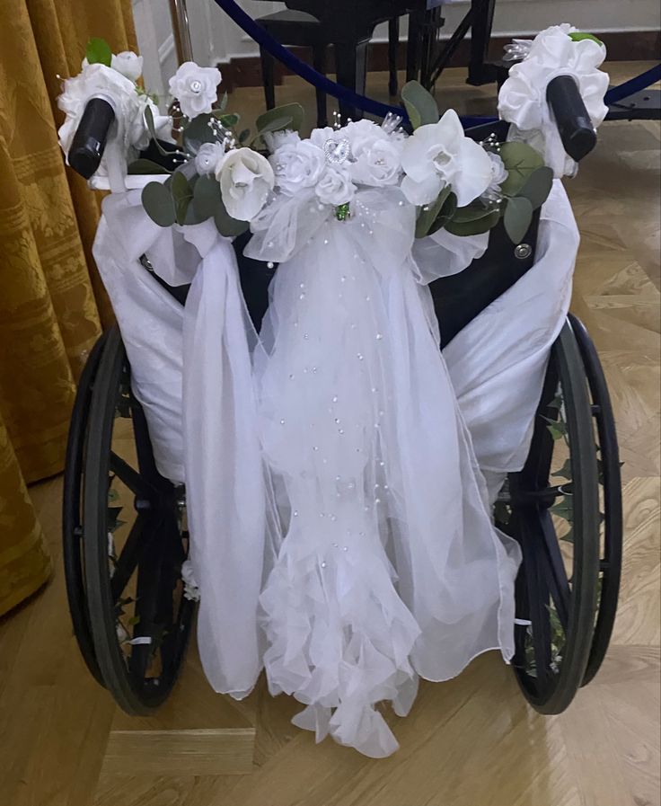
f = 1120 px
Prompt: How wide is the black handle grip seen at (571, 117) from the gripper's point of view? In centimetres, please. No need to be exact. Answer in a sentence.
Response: From the image, the width of the black handle grip seen at (571, 117) is estimated at 3 centimetres.

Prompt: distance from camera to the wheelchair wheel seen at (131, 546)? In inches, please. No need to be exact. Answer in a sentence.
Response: The camera is separated from the wheelchair wheel seen at (131, 546) by 55 inches.

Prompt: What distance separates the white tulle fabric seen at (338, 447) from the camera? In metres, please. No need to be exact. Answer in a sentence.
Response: The z-distance from the camera to the white tulle fabric seen at (338, 447) is 1.15 metres.

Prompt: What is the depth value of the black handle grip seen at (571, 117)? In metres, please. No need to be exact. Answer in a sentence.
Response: The estimated depth of the black handle grip seen at (571, 117) from the camera is 1.03 metres.

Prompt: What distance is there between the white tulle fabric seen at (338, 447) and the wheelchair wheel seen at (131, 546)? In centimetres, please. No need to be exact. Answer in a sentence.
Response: The estimated distance from the wheelchair wheel seen at (131, 546) to the white tulle fabric seen at (338, 447) is 37 centimetres.

